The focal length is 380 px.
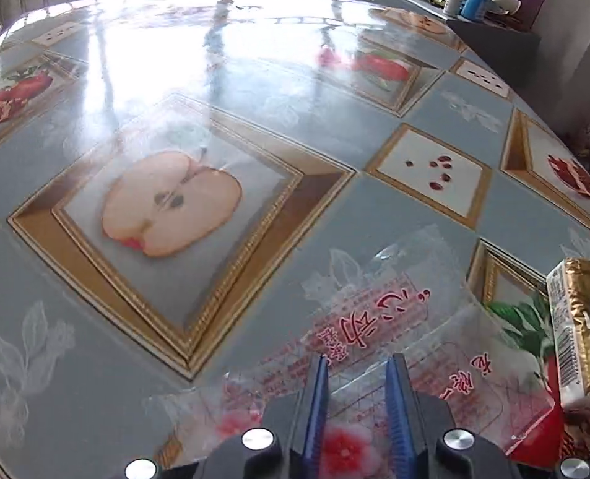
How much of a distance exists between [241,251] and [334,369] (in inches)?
2.52

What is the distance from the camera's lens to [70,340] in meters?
0.12

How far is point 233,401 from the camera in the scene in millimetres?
117

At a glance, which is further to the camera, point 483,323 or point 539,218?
point 539,218

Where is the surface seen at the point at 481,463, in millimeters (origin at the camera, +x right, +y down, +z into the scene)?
(36, 45, 60)

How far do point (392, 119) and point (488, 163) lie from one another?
0.237ft

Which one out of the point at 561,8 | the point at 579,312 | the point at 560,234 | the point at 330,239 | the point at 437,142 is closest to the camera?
the point at 579,312

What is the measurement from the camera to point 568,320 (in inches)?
4.91

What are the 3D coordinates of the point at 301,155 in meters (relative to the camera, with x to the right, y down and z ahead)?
(0.003, -0.046, 0.207)

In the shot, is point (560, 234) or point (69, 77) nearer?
point (560, 234)

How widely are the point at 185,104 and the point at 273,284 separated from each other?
0.471 ft

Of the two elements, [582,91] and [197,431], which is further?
[582,91]

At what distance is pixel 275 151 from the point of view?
0.21 metres

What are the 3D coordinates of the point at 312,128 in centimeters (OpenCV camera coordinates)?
(0.9, -6.7, 22.5)

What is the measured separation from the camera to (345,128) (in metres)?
0.23

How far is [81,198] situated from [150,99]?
93 millimetres

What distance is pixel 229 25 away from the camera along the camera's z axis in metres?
0.33

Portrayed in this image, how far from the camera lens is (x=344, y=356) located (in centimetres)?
13.0

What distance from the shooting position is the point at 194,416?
0.11m

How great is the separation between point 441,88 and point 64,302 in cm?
31.2

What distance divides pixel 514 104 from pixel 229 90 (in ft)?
0.87

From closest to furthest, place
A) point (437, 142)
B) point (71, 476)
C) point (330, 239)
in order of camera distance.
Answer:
1. point (71, 476)
2. point (330, 239)
3. point (437, 142)

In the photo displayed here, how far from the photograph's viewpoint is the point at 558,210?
0.21 m
